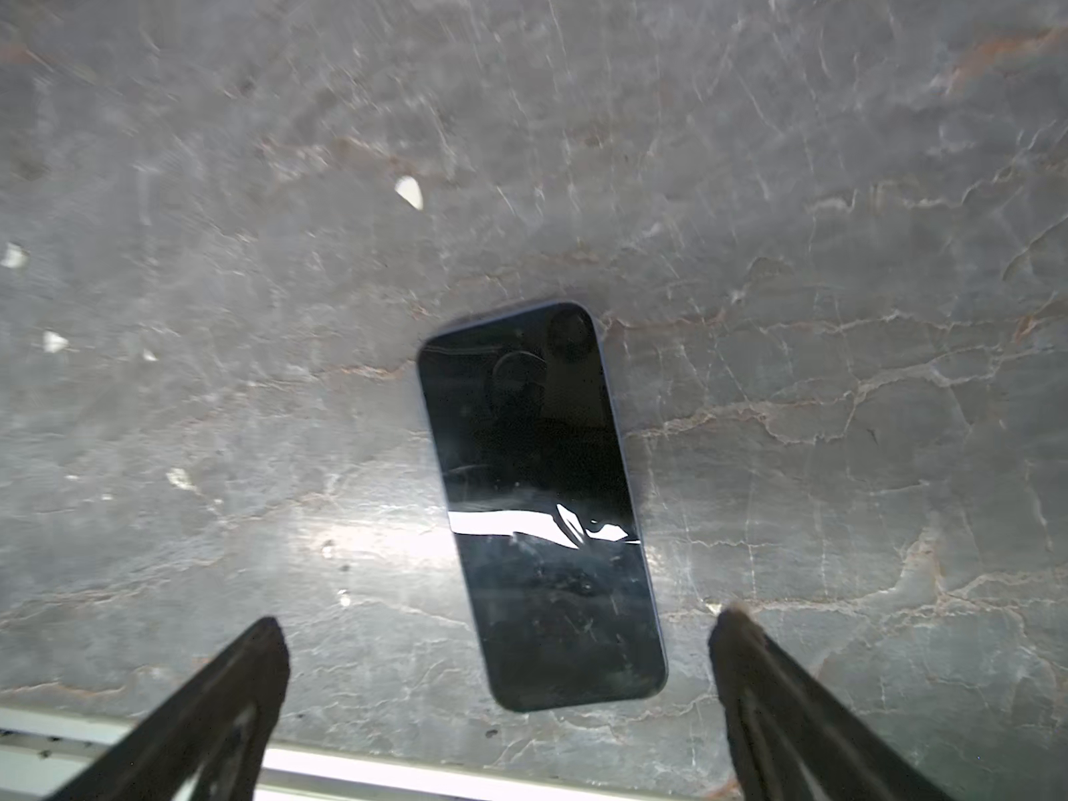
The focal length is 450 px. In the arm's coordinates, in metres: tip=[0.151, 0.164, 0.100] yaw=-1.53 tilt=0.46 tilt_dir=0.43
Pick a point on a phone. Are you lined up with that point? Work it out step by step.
Phone: at (542, 499)
Spot straight below the gripper: (531, 515)
Offset right in the picture ≈ 0.004 m
Offset up in the picture ≈ 0.006 m
Picture right, in the arm's axes = (cos(yaw), sin(yaw)) = (cos(-1.53), sin(-1.53)) = (0.041, -0.999)
Picture up, in the arm's axes = (-sin(yaw), cos(yaw)) = (0.999, 0.041)
Move = offset right · picture right + offset up · picture up = 0.004 · (0.041, -0.999) + 0.006 · (0.999, 0.041) = (0.006, -0.004) m
Target = tip + move = (0.151, 0.164) + (0.006, -0.004) = (0.157, 0.160) m
Length of the move = √(0.006² + (-0.004)²) = 0.007 m
Lined up (within 0.02 m)? 0.007 < 0.02, so yes
